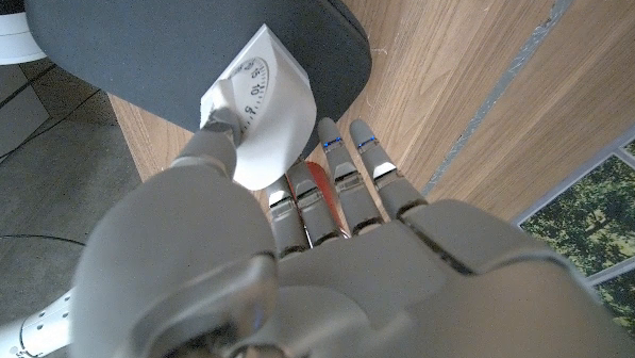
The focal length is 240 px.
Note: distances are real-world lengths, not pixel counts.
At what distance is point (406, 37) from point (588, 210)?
457 millimetres

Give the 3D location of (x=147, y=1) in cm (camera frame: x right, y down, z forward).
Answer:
(-11.6, -11.0, 16.0)

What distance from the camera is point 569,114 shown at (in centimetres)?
36.6

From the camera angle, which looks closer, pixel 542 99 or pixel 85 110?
pixel 542 99

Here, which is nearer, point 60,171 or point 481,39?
point 481,39

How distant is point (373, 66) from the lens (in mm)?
282

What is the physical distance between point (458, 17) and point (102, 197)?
137.1 cm

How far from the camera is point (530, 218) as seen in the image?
52.0 centimetres

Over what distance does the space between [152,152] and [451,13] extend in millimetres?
398

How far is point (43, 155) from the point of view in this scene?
1.09 m

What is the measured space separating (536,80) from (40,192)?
5.337 ft

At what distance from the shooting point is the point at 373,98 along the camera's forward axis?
31.0cm

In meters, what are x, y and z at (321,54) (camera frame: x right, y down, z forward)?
(0.003, -0.093, 0.197)

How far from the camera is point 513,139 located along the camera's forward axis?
0.39 m

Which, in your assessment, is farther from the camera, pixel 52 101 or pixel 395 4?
pixel 52 101

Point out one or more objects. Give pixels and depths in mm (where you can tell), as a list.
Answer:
- timer (258,107)
- box (187,39): 178 mm

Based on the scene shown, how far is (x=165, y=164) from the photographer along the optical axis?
345 millimetres

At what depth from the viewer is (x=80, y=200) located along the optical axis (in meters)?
1.00
